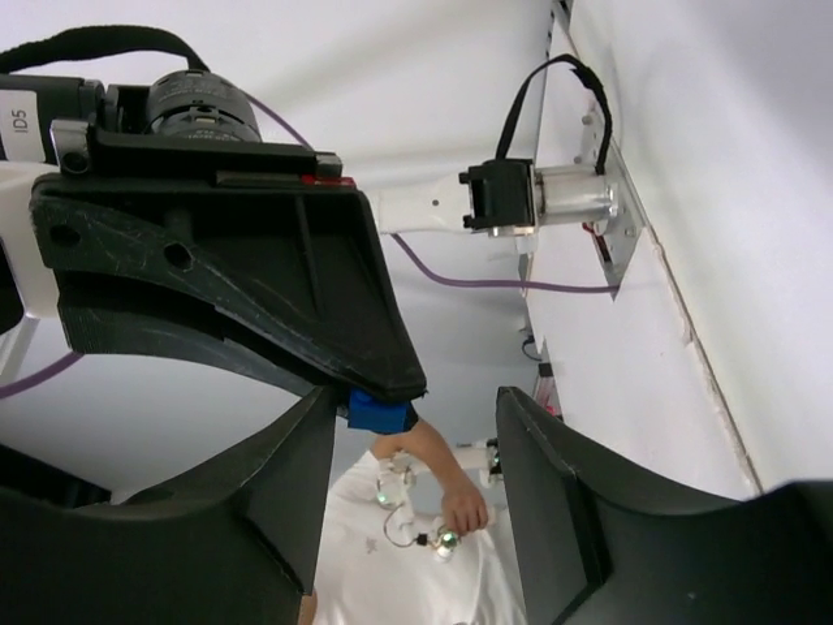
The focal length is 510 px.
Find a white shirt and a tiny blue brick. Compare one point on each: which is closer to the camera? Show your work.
White shirt: at (404, 589), depth ~ 100.5 cm
Tiny blue brick: at (380, 416), depth ~ 14.7 cm
Depths: 14.7 < 100.5
Closer to the camera: tiny blue brick
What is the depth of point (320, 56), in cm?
80.1
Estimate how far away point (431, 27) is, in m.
0.772
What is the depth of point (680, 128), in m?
0.416
